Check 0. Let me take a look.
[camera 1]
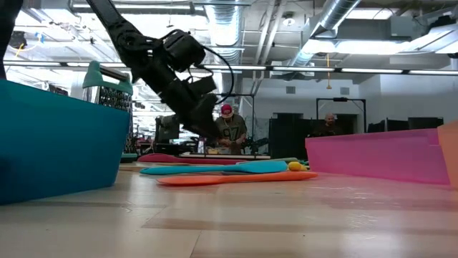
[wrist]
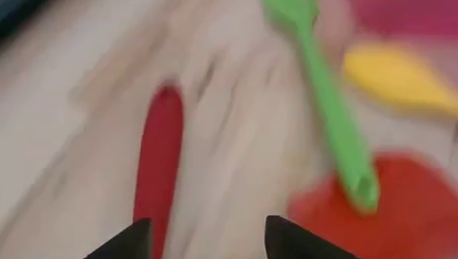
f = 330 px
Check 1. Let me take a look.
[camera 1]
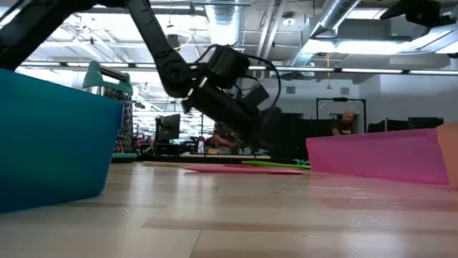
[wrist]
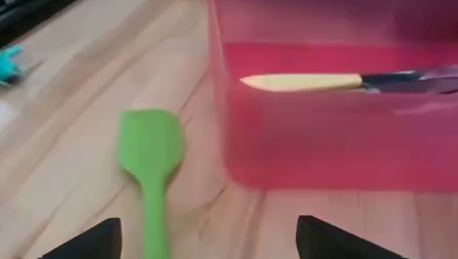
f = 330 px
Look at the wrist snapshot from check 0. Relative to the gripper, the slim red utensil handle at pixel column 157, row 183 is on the left.
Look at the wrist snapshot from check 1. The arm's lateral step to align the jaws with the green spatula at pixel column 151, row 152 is 3.0 cm left.
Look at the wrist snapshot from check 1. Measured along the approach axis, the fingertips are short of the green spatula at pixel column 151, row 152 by 9.4 cm.
